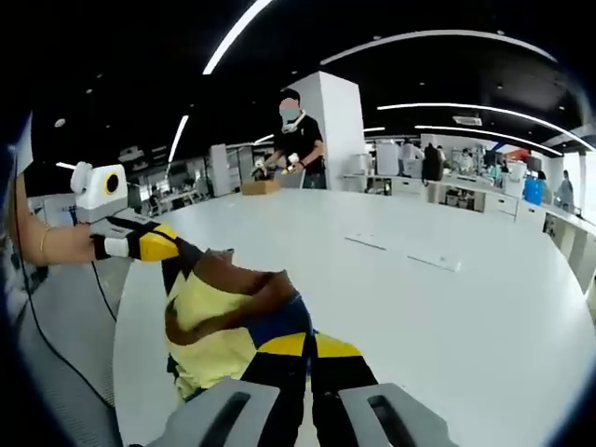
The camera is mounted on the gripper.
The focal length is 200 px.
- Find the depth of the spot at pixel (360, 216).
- About 0.67 meters.
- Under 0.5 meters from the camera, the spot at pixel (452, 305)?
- Yes.
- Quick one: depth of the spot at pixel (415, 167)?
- About 1.95 meters.
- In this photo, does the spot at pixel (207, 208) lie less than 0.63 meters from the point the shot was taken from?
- No.
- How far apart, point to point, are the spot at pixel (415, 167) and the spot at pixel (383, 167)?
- About 0.44 meters.
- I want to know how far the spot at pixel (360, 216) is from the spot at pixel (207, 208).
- About 1.02 meters.
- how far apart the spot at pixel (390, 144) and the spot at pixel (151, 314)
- About 2.61 meters.
